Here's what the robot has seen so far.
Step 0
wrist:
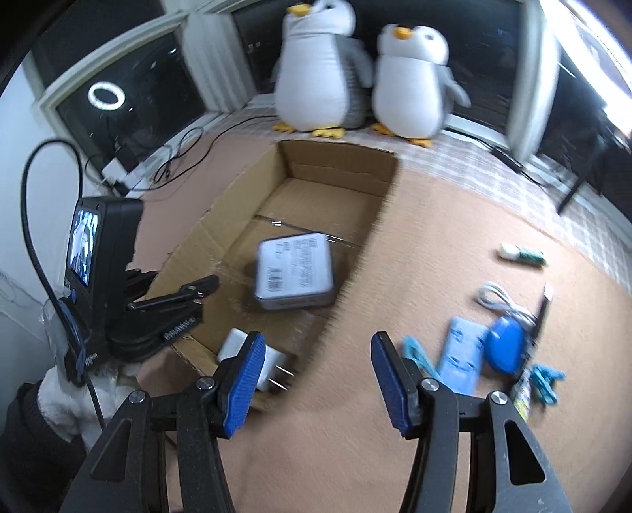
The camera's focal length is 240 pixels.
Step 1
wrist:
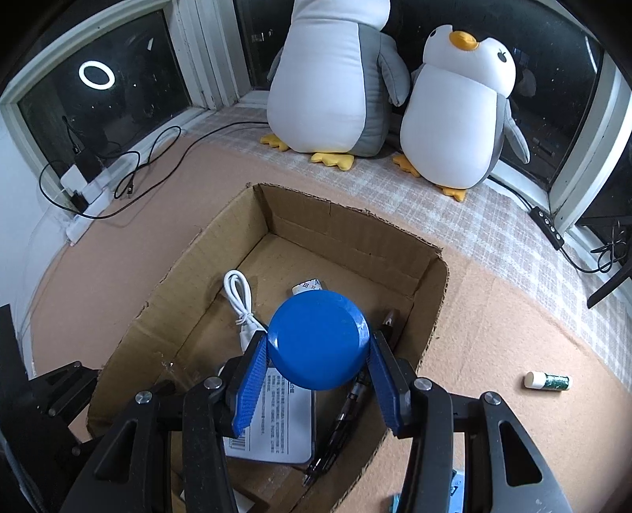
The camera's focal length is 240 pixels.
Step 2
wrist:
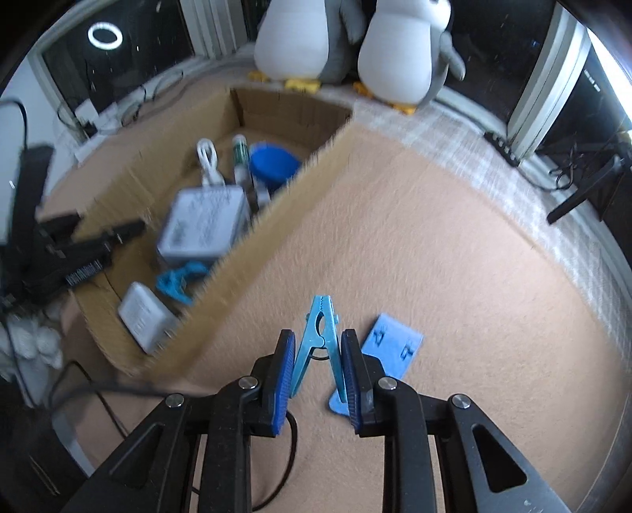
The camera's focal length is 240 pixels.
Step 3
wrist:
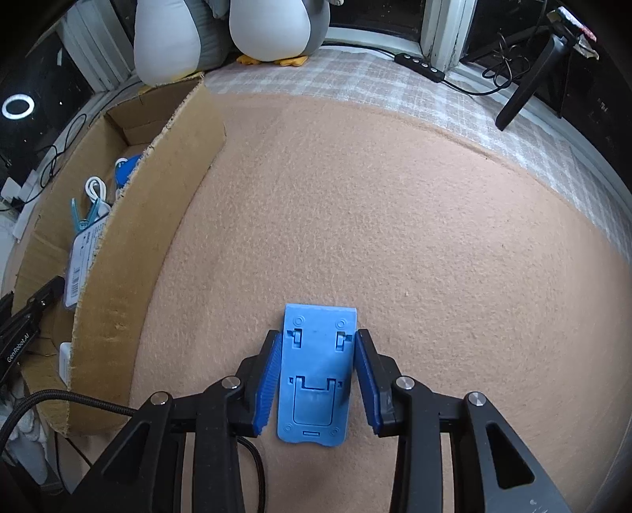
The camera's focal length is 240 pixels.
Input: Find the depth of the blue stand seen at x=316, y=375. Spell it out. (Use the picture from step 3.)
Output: eleven centimetres
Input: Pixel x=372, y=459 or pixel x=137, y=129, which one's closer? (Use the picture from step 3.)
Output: pixel x=372, y=459
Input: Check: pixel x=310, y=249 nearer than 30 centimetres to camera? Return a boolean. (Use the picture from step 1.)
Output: true
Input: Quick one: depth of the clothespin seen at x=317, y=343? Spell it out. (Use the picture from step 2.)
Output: eleven centimetres
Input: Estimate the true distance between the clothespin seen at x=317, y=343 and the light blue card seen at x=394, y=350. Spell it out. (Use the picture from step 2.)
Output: seven centimetres
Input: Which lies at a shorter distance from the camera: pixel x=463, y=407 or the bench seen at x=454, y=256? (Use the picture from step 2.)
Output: pixel x=463, y=407
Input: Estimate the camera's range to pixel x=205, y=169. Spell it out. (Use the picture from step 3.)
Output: sixteen centimetres
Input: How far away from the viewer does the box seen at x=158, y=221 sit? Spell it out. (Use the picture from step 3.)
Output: thirteen centimetres
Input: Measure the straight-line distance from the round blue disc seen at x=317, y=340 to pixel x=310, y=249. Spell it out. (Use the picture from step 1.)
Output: twelve centimetres
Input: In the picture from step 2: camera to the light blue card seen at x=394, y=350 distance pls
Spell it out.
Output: sixteen centimetres
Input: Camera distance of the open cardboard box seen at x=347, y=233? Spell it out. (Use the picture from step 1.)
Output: nineteen centimetres
